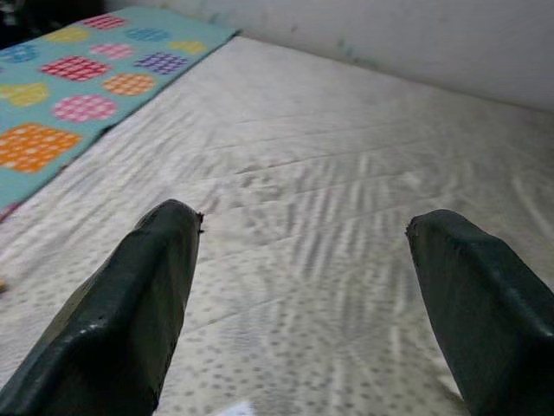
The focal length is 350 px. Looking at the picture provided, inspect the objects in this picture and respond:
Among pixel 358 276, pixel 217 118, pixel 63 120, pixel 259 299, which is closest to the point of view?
pixel 259 299

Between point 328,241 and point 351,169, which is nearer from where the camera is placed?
point 328,241

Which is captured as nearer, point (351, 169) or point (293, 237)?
point (293, 237)

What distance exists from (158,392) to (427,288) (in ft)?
0.234

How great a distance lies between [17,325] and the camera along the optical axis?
0.430 m

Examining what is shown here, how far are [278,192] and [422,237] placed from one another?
0.592 m

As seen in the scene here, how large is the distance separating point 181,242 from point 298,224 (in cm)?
55.0

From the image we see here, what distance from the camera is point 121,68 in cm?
97.2

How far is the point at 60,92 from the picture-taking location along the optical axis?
83.8 cm

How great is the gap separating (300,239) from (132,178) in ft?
1.083

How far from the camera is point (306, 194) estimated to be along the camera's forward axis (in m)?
0.696

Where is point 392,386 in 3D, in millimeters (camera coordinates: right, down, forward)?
(146, 224, 440)

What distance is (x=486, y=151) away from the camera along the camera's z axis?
96.0 cm

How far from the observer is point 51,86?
853 mm

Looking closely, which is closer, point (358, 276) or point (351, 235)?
point (358, 276)

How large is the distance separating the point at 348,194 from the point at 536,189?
1.660ft

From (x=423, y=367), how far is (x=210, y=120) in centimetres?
67.1

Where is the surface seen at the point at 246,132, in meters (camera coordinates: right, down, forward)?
(-0.069, -0.174, 0.833)

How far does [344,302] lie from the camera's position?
522 millimetres

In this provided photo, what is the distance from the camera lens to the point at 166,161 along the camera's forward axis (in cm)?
70.6

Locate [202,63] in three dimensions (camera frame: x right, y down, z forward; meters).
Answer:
(-0.224, -0.441, 1.093)

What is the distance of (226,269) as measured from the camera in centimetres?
53.4

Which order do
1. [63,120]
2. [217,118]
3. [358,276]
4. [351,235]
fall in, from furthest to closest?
1. [217,118]
2. [63,120]
3. [351,235]
4. [358,276]
